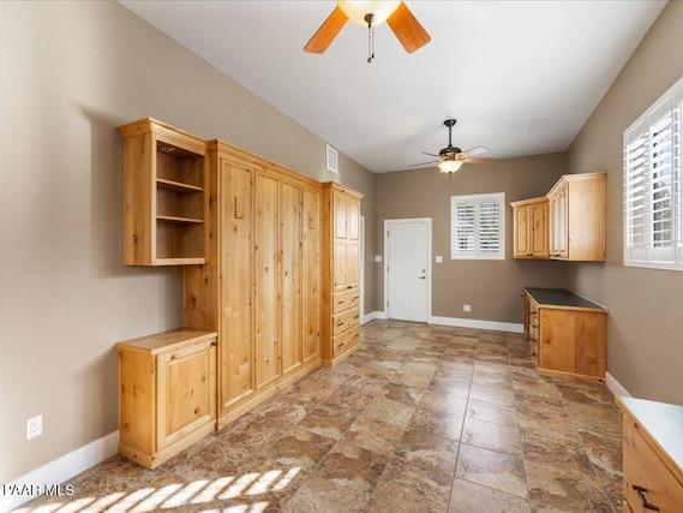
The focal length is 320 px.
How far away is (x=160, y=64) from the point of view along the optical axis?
2543 mm

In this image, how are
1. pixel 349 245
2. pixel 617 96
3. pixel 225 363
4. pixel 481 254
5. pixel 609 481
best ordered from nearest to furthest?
pixel 609 481, pixel 225 363, pixel 617 96, pixel 349 245, pixel 481 254

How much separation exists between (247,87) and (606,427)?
458 centimetres

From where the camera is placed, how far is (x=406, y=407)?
2942mm

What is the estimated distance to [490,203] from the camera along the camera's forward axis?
236 inches

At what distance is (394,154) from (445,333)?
3328 millimetres

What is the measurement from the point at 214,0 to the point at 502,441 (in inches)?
152

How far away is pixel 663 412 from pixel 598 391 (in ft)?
8.50

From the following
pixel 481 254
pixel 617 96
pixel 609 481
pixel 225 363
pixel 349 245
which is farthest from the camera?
pixel 481 254

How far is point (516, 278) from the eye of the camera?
580 centimetres

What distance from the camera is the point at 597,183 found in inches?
141

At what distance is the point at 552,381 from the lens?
3560mm

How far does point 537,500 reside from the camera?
5.96 ft

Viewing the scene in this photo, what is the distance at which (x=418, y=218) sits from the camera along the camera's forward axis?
21.5 ft

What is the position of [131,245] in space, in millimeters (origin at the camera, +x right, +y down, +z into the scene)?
(-1491, -77, 2238)

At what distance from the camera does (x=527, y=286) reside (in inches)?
225

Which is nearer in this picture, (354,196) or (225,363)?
(225,363)

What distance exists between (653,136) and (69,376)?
453 centimetres

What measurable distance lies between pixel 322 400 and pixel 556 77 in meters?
3.99

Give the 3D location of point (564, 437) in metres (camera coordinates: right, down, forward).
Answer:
(1.70, 1.38, 2.44)

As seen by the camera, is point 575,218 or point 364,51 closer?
point 364,51

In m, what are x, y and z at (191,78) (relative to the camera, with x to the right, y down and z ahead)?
(-1.33, -1.57, 2.80)
